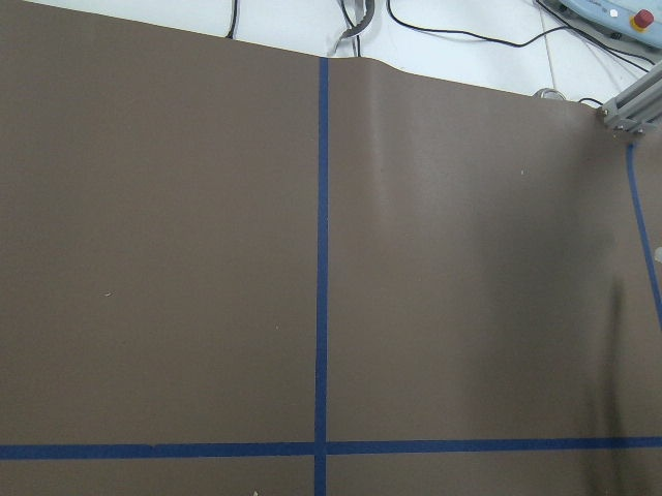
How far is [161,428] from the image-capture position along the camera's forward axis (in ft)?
1.238

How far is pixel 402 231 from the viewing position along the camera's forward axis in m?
0.488

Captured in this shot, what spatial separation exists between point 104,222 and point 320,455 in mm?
270

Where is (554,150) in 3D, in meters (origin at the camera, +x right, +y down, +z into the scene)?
(0.270, -0.120, 0.578)

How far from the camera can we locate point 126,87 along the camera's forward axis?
0.458 meters

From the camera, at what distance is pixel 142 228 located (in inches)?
16.54

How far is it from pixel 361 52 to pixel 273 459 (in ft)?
1.796

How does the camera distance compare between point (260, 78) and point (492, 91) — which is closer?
point (260, 78)

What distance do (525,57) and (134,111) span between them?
0.618 m

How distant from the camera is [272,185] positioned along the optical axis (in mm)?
466

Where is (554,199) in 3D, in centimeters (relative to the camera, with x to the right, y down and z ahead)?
(25.8, -5.8, 55.4)

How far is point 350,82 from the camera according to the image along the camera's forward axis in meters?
0.526

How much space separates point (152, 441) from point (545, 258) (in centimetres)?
42.7

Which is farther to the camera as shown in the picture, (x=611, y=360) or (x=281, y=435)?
(x=611, y=360)

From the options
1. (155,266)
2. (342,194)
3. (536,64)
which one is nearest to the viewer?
(155,266)

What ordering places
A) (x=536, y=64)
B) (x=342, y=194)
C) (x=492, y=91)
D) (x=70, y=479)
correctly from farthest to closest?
1. (x=536, y=64)
2. (x=492, y=91)
3. (x=342, y=194)
4. (x=70, y=479)

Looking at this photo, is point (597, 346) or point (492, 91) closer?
point (597, 346)

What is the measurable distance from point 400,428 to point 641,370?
0.940 feet

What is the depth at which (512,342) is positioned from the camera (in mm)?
482

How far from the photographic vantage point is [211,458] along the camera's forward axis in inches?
14.97

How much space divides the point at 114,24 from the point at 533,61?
2.039 feet

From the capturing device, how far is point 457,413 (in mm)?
444

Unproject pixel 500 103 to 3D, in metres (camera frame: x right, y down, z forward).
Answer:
(0.203, -0.176, 0.577)
